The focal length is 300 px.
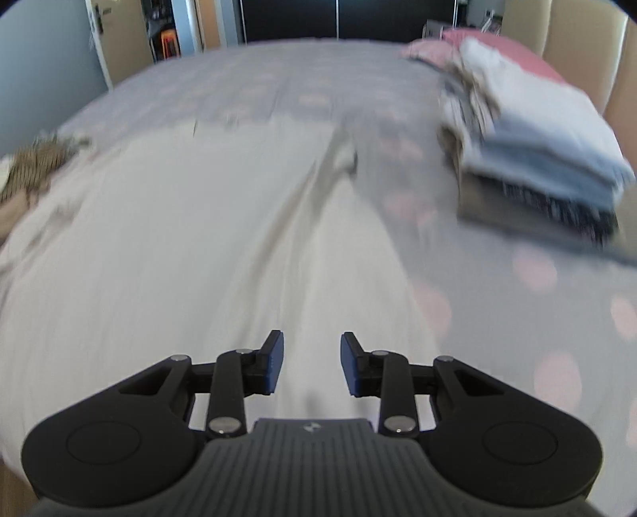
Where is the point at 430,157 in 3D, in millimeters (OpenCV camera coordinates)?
(185, -178, 430)

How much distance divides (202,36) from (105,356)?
3.982 metres

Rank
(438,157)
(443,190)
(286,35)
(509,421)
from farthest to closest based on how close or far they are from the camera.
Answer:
(286,35), (438,157), (443,190), (509,421)

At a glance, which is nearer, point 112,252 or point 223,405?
point 223,405

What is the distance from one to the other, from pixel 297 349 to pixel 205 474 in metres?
0.204

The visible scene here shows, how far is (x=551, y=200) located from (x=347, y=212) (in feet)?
0.861

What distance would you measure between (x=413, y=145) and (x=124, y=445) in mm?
517

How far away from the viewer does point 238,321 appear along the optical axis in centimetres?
25.3

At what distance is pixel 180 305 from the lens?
266mm

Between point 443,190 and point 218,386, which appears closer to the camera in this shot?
point 218,386

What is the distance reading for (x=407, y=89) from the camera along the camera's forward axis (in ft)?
2.127

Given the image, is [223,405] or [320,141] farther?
[320,141]

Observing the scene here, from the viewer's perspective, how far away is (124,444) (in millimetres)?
43

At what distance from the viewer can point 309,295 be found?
0.892 feet

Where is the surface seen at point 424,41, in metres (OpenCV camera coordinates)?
(0.428, -0.886, 0.859)

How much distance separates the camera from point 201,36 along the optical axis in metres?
2.643

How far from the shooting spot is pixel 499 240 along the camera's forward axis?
316mm

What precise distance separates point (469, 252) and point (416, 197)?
10.4 centimetres

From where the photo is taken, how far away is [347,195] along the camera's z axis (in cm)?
36.5

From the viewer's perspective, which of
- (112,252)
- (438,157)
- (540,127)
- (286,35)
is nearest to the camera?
(540,127)

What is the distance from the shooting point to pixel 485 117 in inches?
9.94

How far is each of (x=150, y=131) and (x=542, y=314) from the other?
76.7 cm

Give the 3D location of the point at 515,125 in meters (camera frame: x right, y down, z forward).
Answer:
(0.198, -0.141, 0.220)
